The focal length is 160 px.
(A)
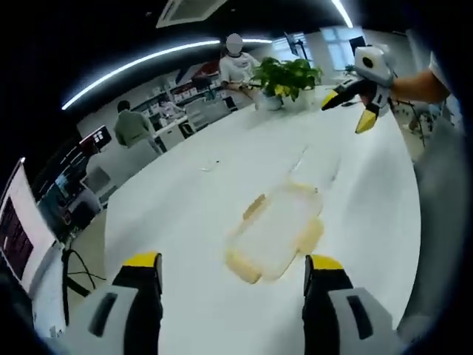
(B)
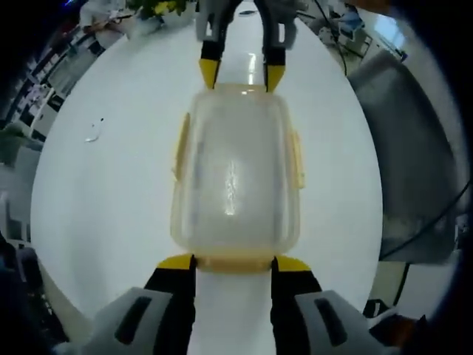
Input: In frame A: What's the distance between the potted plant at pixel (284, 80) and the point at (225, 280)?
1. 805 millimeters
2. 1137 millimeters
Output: 1
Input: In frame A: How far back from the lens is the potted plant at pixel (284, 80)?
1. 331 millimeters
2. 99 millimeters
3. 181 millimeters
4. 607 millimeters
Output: 4
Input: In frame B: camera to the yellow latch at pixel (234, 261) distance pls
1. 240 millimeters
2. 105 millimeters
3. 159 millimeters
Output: 2
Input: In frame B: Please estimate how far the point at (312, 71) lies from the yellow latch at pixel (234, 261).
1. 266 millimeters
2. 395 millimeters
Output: 2
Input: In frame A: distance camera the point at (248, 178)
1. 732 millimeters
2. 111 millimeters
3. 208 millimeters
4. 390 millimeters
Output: 4
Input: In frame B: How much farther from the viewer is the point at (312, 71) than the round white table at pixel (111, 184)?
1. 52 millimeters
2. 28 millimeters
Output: 1
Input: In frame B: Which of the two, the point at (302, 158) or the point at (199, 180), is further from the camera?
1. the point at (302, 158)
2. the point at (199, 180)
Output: 1
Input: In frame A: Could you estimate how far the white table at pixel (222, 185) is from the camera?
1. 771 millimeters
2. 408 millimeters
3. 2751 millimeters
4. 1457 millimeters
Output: 2
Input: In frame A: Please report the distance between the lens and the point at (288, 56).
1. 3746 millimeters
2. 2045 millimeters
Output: 1
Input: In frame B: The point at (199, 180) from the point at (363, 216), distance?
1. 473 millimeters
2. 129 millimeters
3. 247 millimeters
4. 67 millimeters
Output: 3
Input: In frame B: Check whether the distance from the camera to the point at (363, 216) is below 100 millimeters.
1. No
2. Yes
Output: 1
